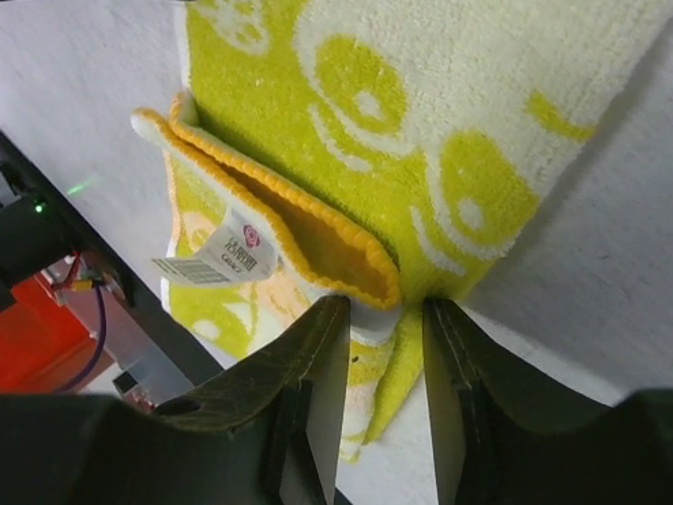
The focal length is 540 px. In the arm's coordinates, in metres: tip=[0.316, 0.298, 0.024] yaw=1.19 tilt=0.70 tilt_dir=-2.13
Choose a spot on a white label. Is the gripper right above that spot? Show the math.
White label: pixel (220, 256)
Going straight down, the gripper lands at: (376, 301)
Offset right in the picture ≈ -0.058 m
Offset up in the picture ≈ -0.011 m, ignoring height (the point only appears above the landing spot because of the viewpoint)
Picture right, in the arm's axes = (cos(yaw), sin(yaw)) = (cos(1.19), sin(1.19)) = (0.372, 0.928)
Picture up, in the arm's axes = (-sin(yaw), cos(yaw)) = (-0.928, 0.372)
Move = offset right · picture right + offset up · picture up = -0.058 · (0.372, 0.928) + (-0.011) · (-0.928, 0.372) = (-0.011, -0.058) m
Goal = tip + move = (0.316, 0.298) + (-0.011, -0.058) = (0.305, 0.240) m
Distance to move = √((-0.011)² + (-0.058)²) = 0.059 m
Lined up (within 0.02 m)? 0.059 ≥ 0.02, so no
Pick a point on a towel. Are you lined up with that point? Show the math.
Towel: pixel (499, 45)
Going straight down, the gripper lands at: (376, 301)
Offset right in the picture ≈ 0.021 m
Offset up in the picture ≈ 0.075 m
Picture right, in the arm's axes = (cos(yaw), sin(yaw)) = (cos(1.19), sin(1.19)) = (0.372, 0.928)
Picture up, in the arm's axes = (-sin(yaw), cos(yaw)) = (-0.928, 0.372)
Move = offset right · picture right + offset up · picture up = 0.021 · (0.372, 0.928) + 0.075 · (-0.928, 0.372) = (-0.062, 0.047) m
Goal = tip + move = (0.316, 0.298) + (-0.062, 0.047) = (0.254, 0.345) m
Distance to move = √((-0.062)² + 0.047²) = 0.078 m
Lined up (within 0.02 m)? 0.078 ≥ 0.02, so no
